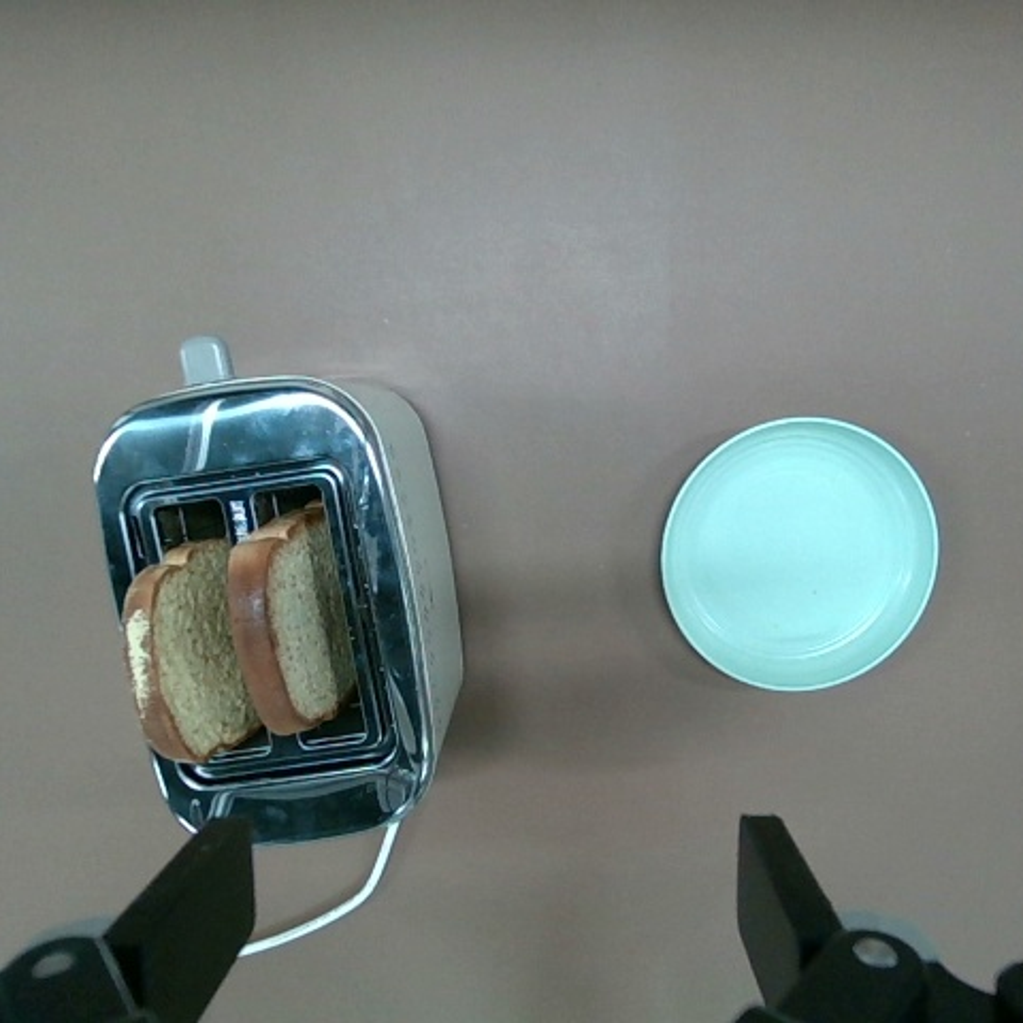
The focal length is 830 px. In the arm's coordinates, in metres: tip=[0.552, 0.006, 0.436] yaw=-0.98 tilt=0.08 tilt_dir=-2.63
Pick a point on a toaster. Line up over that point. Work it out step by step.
Toaster: pixel (229, 452)
Going straight down, the gripper lands at: (540, 504)
Offset right in the picture ≈ -0.152 m
Offset up in the picture ≈ 0.056 m
Picture right, in the arm's axes = (cos(yaw), sin(yaw)) = (cos(-0.98), sin(-0.98)) = (0.557, -0.830)
Picture up, in the arm's axes = (-sin(yaw), cos(yaw)) = (0.830, 0.557)
Move = offset right × picture right + offset up × picture up = -0.152 × (0.557, -0.830) + 0.056 × (0.830, 0.557) = (-0.038, 0.157) m
Goal = tip + move = (0.552, 0.006) + (-0.038, 0.157) = (0.514, 0.163) m
Length of the move = √((-0.038)² + 0.157²) = 0.162 m
Lined up before moving (within 0.02 m)? 0.162 ≥ 0.02, so no
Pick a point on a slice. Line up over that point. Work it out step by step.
Slice: pixel (290, 629)
Going straight down, the gripper lands at: (540, 504)
Offset right in the picture ≈ -0.119 m
Offset up in the picture ≈ -0.030 m
Picture right, in the arm's axes = (cos(yaw), sin(yaw)) = (cos(-0.98), sin(-0.98)) = (0.557, -0.830)
Picture up, in the arm's axes = (-sin(yaw), cos(yaw)) = (0.830, 0.557)
Move = offset right × picture right + offset up × picture up = -0.119 × (0.557, -0.830) + (-0.030) × (0.830, 0.557) = (-0.091, 0.082) m
Goal = tip + move = (0.552, 0.006) + (-0.091, 0.082) = (0.461, 0.088) m
Length of the move = √((-0.091)² + 0.082²) = 0.122 m
Lined up before moving (within 0.02 m)? 0.122 ≥ 0.02, so no
